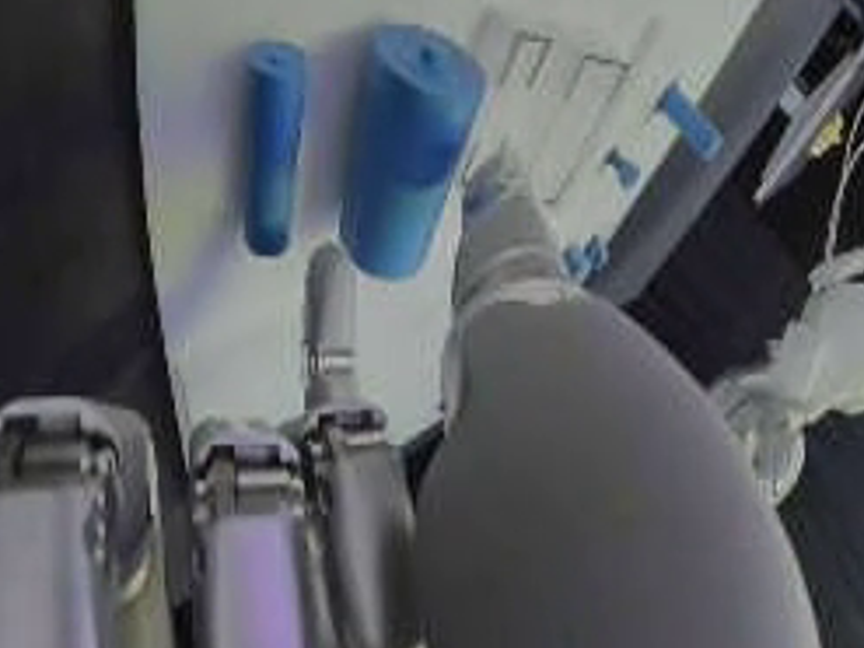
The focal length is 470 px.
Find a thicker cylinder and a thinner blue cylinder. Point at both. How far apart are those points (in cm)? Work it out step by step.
Thicker cylinder: at (407, 148), depth ≈ 12.0 cm
Thinner blue cylinder: at (271, 141), depth ≈ 10.4 cm
Offset in the image plane ≈ 3.2 cm
Depth offset = 12.0 - 10.4 = 1.6 cm
Straight-line distance = √(offset in the image plane² + depth offset²) = √(3.2² + 1.6²) = 3.6 cm
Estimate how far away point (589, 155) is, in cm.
25.3
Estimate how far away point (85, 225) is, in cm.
10.1
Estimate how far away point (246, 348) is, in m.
0.178
